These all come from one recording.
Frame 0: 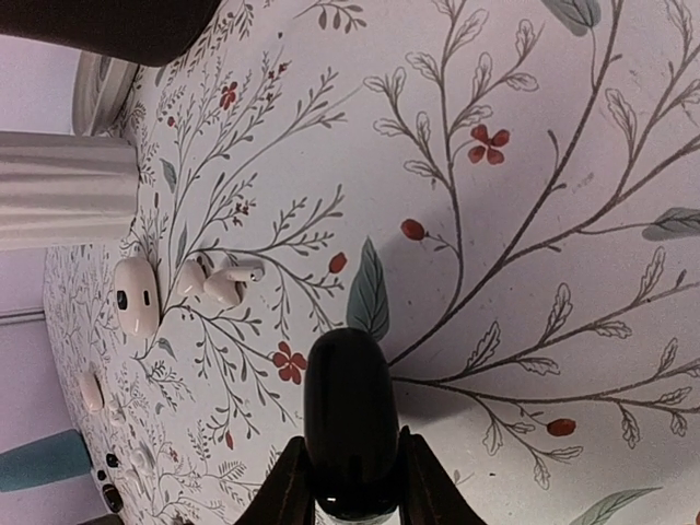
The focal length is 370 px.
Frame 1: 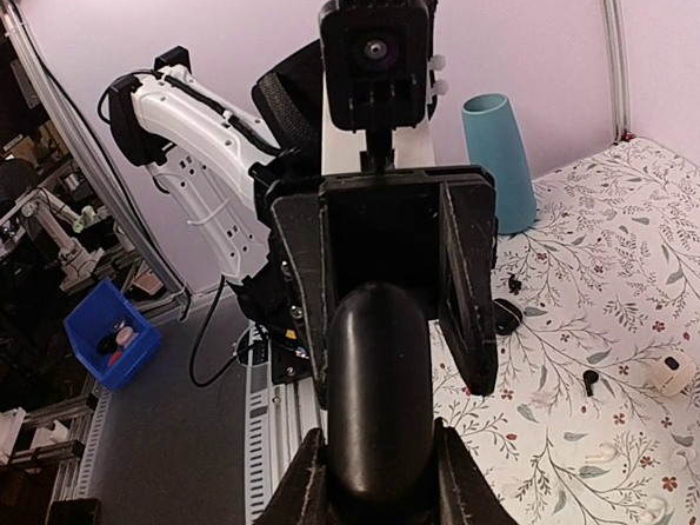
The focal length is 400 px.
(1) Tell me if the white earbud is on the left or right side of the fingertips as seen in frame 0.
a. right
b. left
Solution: b
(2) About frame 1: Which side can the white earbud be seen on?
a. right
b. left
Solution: a
